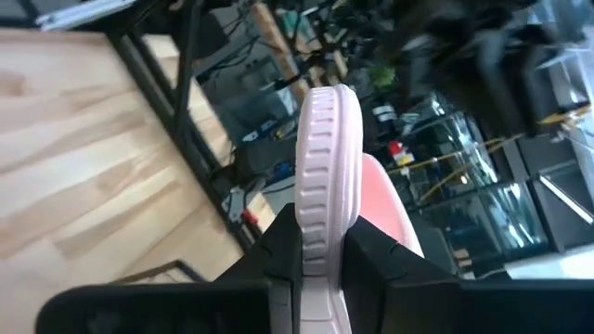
distance from camera to pixel x=276, y=37?
(a) 79.8cm
(b) 275.2cm
(c) 148.2cm
(d) 43.0cm
=> (c) 148.2cm
Who's farther from the camera here, pixel x=485, y=159 or pixel x=71, y=79?
(a) pixel x=71, y=79
(b) pixel x=485, y=159
=> (b) pixel x=485, y=159
Estimate the distance between the camera and pixel x=318, y=74.
(a) 170.1cm
(b) 119.2cm
=> (a) 170.1cm
What depth does the camera see pixel x=316, y=210 at?
(a) 8.7cm
(b) 4.0cm
=> (a) 8.7cm
From where this photo was taken, how far away is pixel x=203, y=197?
(a) 34.9cm
(b) 113.0cm
(c) 62.8cm
(d) 19.4cm
=> (c) 62.8cm
Please verify whether the lens is less than 100cm from pixel x=63, y=124.
(a) Yes
(b) No
=> (a) Yes
